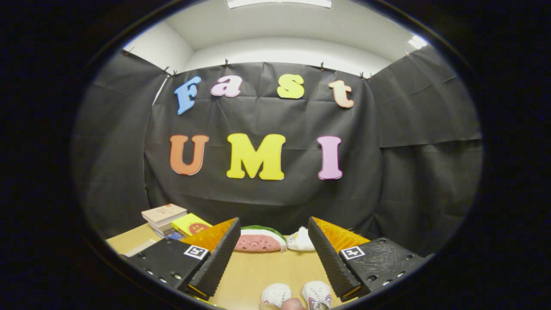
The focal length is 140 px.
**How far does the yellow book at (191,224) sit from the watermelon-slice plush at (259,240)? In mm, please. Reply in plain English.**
The vector from the watermelon-slice plush at (259,240) to the yellow book at (191,224) has a length of 362 mm.

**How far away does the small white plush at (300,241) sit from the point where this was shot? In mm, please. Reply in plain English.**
Along the camera's viewing axis, the small white plush at (300,241) is 500 mm out.

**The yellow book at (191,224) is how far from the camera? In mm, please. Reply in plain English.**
Relative to the camera, the yellow book at (191,224) sits at a depth of 514 mm.

